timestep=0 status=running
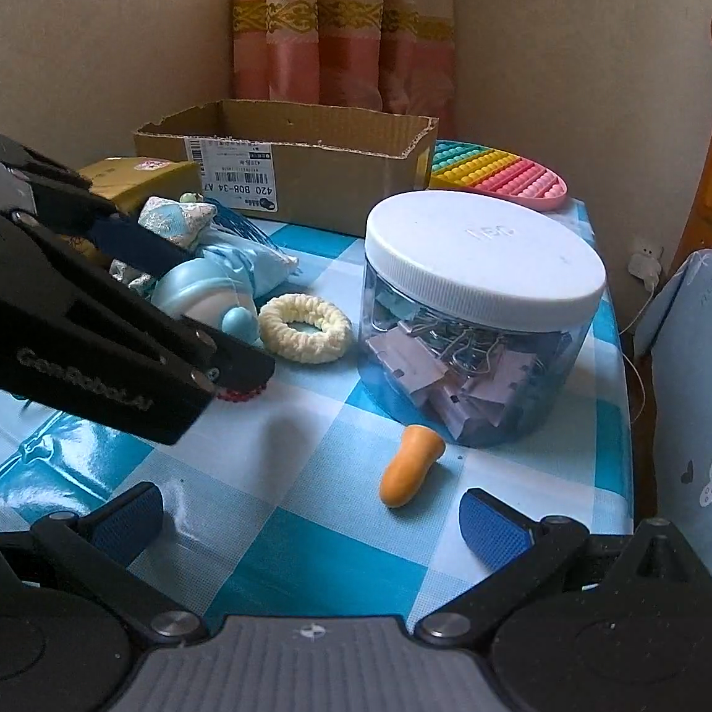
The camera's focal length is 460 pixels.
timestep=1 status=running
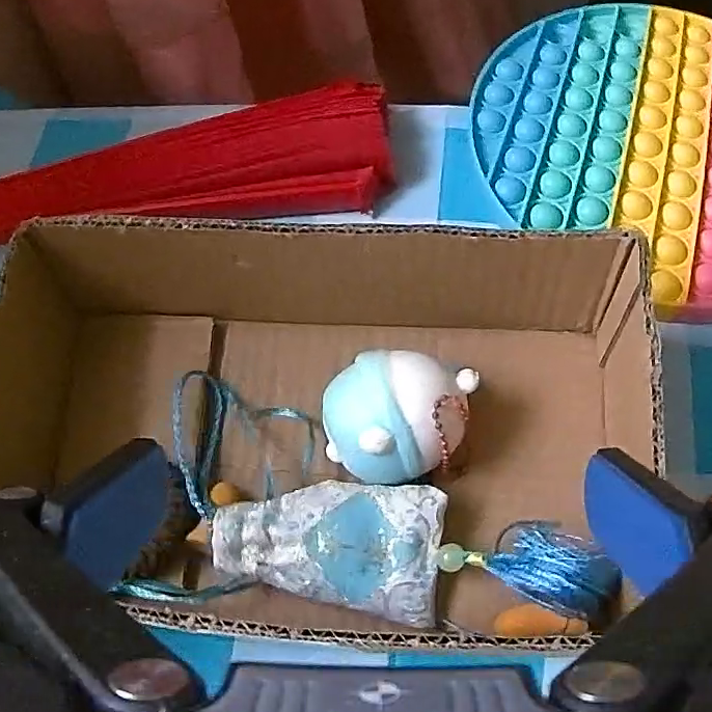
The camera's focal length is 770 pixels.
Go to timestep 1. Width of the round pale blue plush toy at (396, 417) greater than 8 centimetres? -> No
